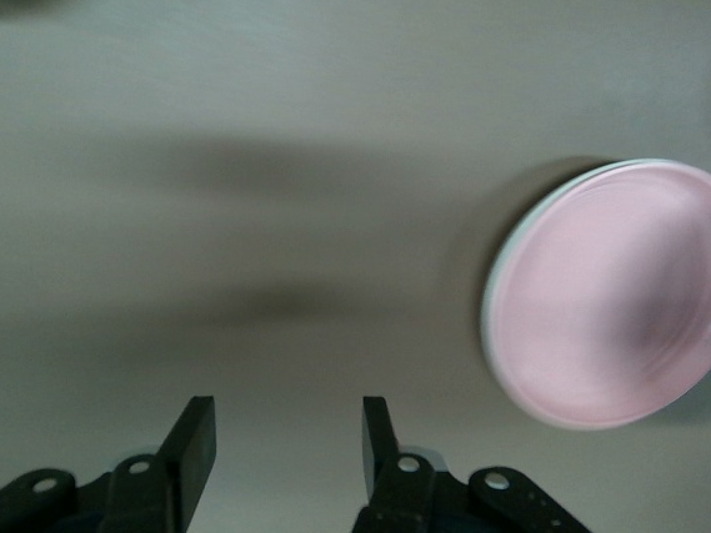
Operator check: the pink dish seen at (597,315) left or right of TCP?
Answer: Right
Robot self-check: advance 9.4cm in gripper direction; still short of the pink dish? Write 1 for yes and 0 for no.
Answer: 1
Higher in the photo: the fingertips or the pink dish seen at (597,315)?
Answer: The pink dish seen at (597,315)
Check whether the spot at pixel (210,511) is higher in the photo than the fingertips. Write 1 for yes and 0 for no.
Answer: 0
